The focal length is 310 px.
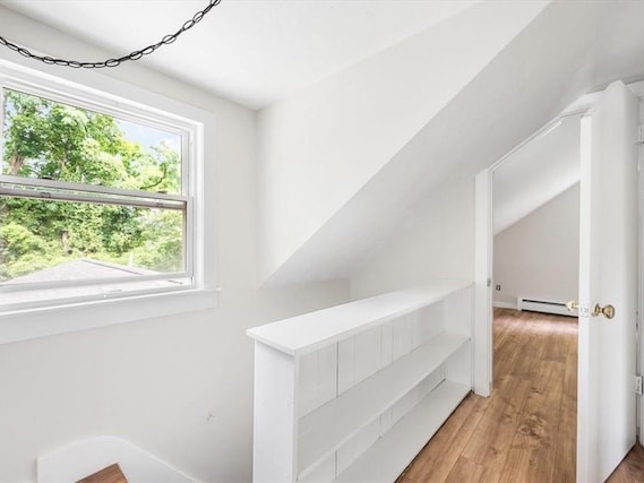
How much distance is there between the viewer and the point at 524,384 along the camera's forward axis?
94.4 inches

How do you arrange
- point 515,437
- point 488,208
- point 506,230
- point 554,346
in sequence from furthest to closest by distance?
point 506,230 > point 554,346 > point 488,208 > point 515,437

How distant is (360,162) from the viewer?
1472mm

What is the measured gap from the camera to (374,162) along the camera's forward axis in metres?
1.43

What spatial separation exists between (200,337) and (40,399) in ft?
2.26

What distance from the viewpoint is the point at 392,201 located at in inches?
73.6

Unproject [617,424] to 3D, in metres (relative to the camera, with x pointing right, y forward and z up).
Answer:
(1.45, 1.51, -0.90)

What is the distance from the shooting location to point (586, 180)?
135 centimetres

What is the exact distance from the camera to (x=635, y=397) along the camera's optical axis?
1751 mm

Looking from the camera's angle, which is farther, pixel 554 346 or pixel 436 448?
pixel 554 346

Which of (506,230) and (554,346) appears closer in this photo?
(554,346)

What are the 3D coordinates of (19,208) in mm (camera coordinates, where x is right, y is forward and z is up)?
(-1231, 1246, 134)

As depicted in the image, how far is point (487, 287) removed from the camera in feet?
7.36

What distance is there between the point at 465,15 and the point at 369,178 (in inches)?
27.6

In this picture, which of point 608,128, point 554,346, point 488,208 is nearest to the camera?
point 608,128

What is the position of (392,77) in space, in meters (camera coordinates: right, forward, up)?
(0.31, 1.35, 0.72)

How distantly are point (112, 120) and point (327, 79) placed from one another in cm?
109

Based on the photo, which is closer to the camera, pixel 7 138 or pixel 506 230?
pixel 7 138

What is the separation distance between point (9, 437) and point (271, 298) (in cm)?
134

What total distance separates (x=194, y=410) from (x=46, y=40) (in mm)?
1869

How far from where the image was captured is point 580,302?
54.7 inches

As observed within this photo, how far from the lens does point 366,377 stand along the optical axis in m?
1.66

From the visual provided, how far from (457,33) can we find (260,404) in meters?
1.56
